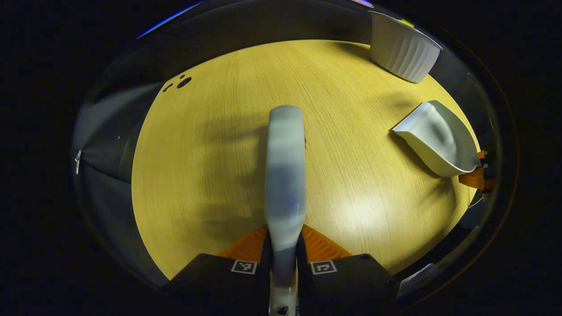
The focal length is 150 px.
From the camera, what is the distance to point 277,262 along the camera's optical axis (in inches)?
3.30

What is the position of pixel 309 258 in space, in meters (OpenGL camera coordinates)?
(0.019, -0.074, -0.070)

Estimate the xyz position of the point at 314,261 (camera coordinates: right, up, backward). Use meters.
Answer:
(0.021, -0.075, -0.067)

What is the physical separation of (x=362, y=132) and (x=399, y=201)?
0.382 feet

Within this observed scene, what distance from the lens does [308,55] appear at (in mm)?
218

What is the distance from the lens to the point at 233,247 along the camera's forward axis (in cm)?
8.2

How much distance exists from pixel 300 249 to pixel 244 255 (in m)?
0.040

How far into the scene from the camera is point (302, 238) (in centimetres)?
9.6

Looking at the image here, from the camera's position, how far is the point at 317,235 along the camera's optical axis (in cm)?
9.9

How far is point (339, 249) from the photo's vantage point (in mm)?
79

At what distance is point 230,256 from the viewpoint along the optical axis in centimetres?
7.1

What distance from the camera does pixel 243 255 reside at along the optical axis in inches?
2.89

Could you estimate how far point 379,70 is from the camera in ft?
0.651

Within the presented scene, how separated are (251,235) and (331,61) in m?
0.334

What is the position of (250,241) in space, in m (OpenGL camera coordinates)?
(-0.024, -0.074, -0.092)
